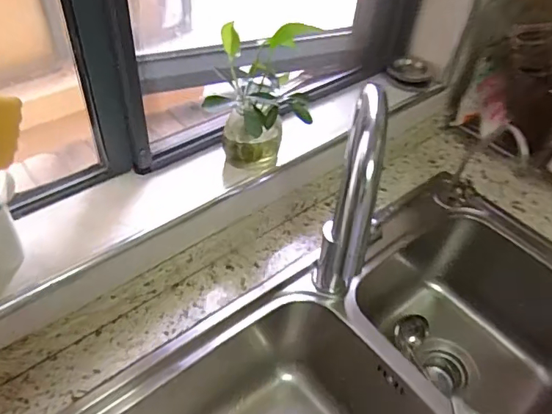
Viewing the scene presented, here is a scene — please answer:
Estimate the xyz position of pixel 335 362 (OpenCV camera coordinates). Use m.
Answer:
(0.105, 0.277, 0.877)

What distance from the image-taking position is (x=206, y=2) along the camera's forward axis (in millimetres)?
814

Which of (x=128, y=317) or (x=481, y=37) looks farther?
(x=481, y=37)

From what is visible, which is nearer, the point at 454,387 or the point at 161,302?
the point at 161,302

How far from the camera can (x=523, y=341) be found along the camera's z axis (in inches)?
32.86

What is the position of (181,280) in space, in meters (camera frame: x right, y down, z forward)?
(-0.134, 0.103, 0.691)

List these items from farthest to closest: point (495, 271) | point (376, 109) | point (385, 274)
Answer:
1. point (385, 274)
2. point (495, 271)
3. point (376, 109)

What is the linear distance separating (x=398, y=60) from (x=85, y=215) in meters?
0.591

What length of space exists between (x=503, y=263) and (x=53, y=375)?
695mm

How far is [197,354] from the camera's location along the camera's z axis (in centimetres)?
63.1

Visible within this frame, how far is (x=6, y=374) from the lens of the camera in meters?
0.559

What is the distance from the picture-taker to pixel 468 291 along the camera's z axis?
34.86 inches

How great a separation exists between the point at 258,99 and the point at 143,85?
14.9cm

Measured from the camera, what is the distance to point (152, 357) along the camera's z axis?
0.610 meters

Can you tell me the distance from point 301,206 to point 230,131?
18.4 centimetres

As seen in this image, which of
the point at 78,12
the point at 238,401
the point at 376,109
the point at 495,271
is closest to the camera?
the point at 376,109

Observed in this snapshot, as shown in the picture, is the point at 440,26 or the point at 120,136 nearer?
the point at 120,136

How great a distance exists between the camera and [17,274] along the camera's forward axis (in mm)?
549

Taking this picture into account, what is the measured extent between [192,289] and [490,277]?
0.512 m

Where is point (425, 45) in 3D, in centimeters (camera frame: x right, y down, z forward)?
(27.2, -29.5, 89.9)

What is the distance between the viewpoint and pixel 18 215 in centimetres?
59.5

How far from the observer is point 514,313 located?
83.4 centimetres

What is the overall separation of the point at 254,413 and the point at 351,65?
0.621 metres
